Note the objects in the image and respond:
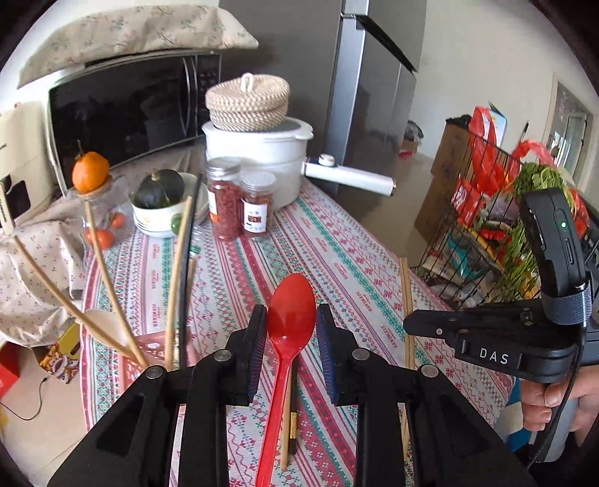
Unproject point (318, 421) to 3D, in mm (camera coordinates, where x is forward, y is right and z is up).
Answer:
(209, 30, -192)

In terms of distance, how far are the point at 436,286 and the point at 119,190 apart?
74.7 cm

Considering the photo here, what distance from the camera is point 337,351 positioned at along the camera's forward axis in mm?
84

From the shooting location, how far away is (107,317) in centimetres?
14.2

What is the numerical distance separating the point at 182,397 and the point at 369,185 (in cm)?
50.1

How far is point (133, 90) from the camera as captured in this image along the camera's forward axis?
1.046 ft

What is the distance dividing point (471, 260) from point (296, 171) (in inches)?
16.26

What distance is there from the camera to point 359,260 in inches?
16.53

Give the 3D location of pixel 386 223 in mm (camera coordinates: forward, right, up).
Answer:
(1127, 489, 153)

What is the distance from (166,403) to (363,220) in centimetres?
114.3

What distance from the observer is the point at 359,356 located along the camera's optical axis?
0.077 m

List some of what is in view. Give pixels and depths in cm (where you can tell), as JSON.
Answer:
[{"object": "red plastic spoon", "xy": [288, 360], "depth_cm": 12.9}, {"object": "microwave", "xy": [124, 112], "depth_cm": 33.5}, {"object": "white spoon", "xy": [99, 322]}]

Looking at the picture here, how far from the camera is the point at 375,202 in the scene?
3.983 feet

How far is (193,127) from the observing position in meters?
0.508

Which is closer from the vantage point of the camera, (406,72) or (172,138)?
(172,138)

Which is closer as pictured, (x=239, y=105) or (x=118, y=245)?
(x=239, y=105)

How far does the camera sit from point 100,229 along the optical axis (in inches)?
13.60
